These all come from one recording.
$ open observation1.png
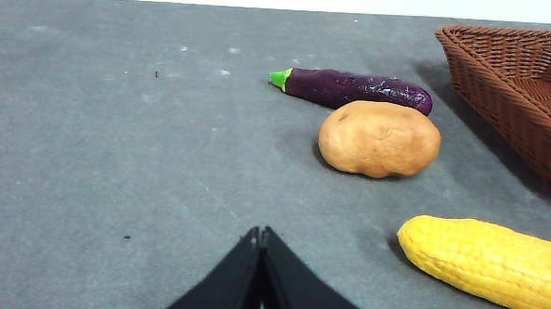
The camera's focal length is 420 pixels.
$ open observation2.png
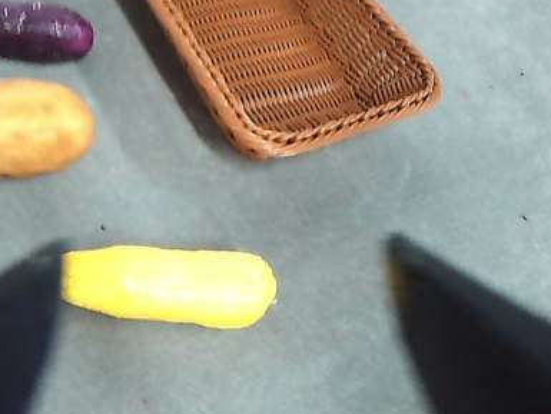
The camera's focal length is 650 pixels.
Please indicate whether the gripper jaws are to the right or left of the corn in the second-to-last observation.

left

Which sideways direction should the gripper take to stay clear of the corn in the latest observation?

right

